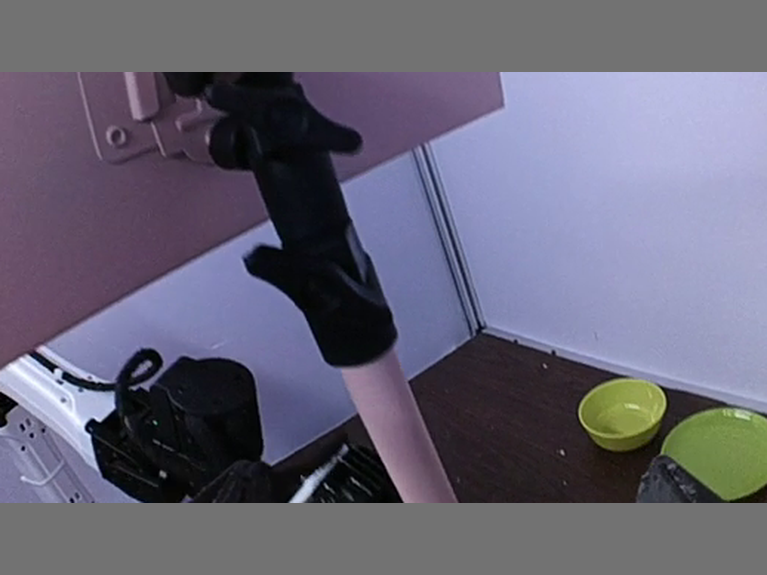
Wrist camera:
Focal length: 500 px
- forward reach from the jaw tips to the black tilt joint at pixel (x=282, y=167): 2.5 in
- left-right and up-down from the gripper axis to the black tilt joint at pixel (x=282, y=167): 1.8 in left, then 1.9 in up
